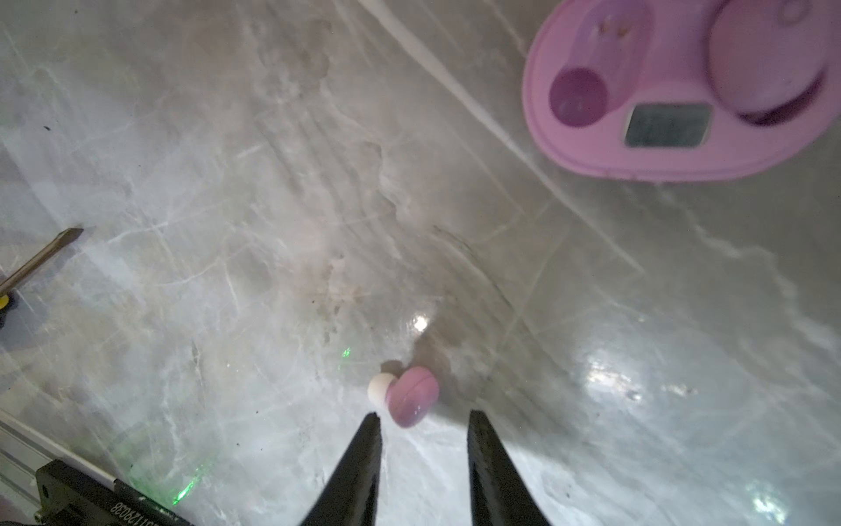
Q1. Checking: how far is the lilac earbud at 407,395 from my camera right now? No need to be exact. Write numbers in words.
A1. Four inches.

